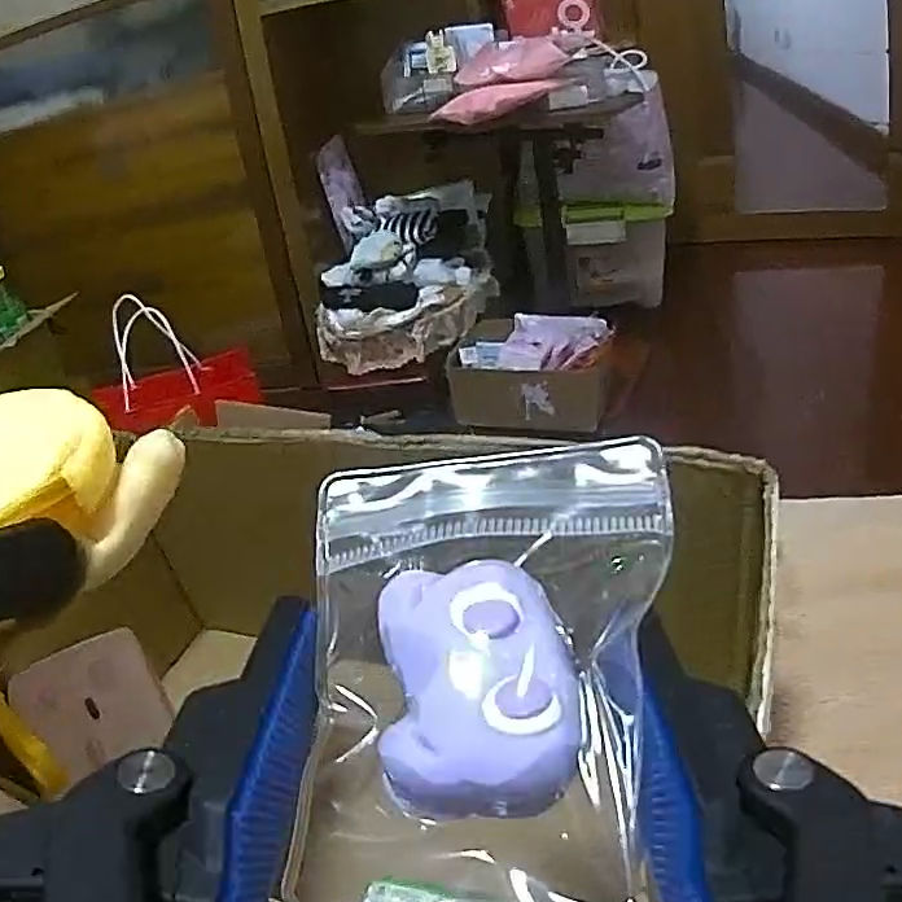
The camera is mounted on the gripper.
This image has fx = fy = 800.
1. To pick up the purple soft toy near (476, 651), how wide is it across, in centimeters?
2.4cm
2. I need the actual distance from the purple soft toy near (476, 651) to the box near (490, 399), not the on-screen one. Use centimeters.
111.1cm
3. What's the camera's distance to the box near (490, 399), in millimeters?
1215mm
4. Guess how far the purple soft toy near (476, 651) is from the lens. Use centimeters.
10.6cm
